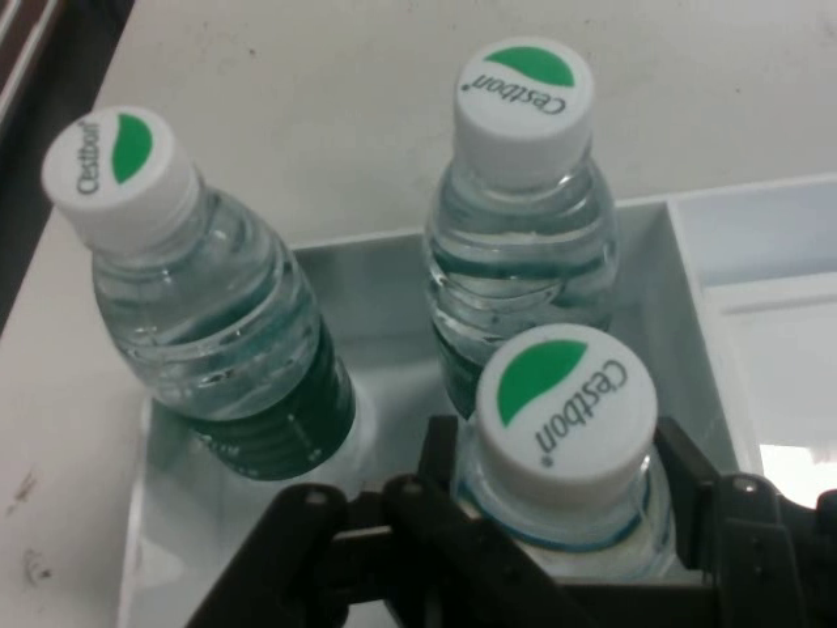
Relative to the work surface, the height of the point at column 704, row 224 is 2.6 inches.
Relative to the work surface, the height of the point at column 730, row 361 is 3.1 inches.
